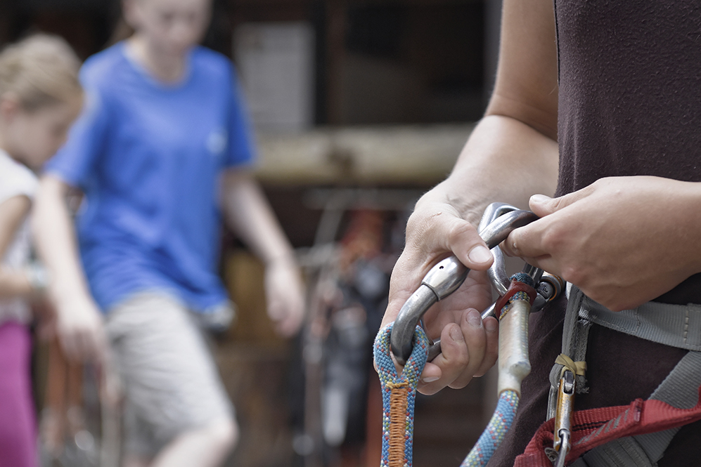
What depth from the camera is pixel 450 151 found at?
5974mm

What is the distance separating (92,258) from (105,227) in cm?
10

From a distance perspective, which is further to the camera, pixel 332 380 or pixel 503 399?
pixel 332 380

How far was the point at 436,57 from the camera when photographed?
7.88m

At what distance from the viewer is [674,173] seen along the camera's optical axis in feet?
3.22

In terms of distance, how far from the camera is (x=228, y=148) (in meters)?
3.55

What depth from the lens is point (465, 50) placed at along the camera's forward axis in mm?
7870

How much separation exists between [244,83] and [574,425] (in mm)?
6725

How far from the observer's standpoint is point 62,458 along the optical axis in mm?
3758

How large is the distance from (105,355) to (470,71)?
5.35 meters

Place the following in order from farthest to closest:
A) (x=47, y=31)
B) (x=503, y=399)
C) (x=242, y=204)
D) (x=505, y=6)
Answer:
1. (x=47, y=31)
2. (x=242, y=204)
3. (x=505, y=6)
4. (x=503, y=399)

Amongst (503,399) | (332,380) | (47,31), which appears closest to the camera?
(503,399)

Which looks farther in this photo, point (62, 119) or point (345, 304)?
point (345, 304)

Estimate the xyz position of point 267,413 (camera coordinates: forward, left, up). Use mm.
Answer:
(6610, 502, -1094)

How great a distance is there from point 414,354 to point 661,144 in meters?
0.29

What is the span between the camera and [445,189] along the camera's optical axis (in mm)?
1155

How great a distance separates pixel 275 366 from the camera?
21.3 ft

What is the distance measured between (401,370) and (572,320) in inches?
6.6

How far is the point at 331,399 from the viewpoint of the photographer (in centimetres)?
423

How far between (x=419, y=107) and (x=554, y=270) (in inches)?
272

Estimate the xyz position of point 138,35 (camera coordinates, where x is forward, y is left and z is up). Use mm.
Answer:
(3446, 661, 619)

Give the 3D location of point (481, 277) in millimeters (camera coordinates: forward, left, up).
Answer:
(1080, -129, -44)

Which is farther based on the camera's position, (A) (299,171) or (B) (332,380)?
(A) (299,171)
